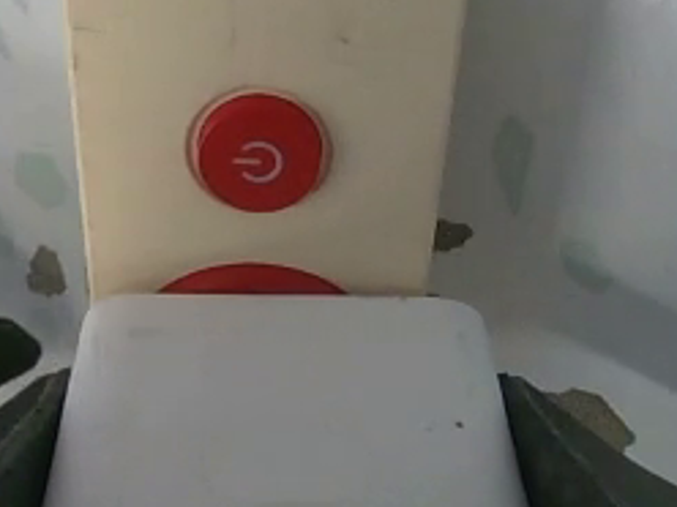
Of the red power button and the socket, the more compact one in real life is the red power button.
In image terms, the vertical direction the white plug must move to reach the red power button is up.
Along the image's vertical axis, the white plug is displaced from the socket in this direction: down.
